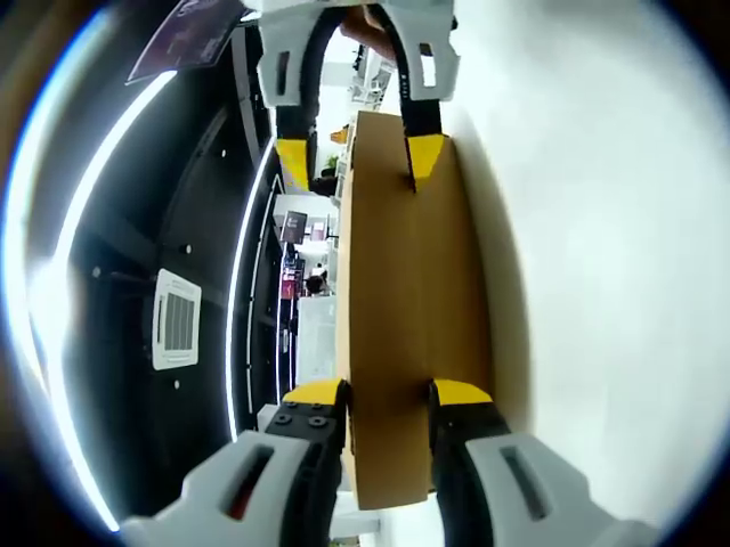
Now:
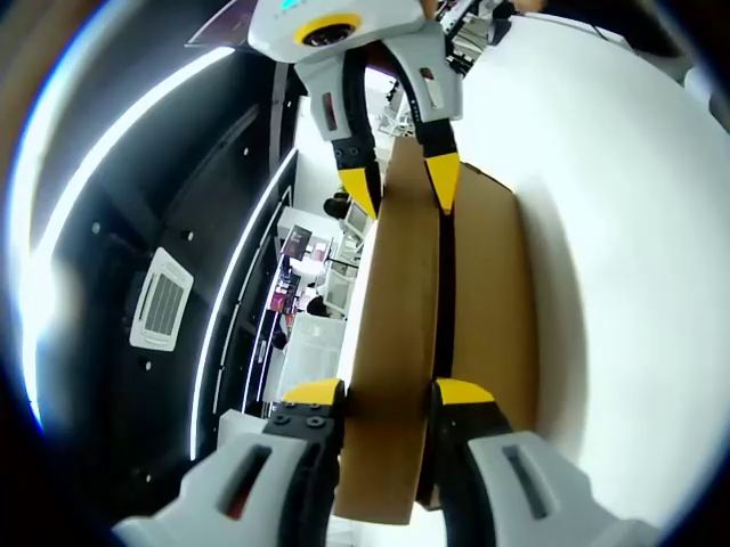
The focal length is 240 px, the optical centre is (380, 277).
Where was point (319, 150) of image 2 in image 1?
hidden
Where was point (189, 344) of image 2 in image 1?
[212, 352]
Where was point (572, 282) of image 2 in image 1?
[513, 235]
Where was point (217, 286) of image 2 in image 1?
[226, 289]
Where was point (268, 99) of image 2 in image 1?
[235, 98]
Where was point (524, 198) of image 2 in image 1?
[458, 143]
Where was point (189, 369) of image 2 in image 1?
[217, 376]
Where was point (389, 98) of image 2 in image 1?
[356, 67]
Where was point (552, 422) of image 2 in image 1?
[504, 410]
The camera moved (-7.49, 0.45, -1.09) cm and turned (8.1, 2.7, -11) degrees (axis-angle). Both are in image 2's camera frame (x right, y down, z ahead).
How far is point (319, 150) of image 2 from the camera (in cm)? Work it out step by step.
In image 1: hidden, so can't triangulate
Depth ≈ 482.0 cm
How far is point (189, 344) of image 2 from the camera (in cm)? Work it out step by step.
In image 1: (212, 352)
Lens distortion: too large to triangulate
Depth ≈ 251.0 cm
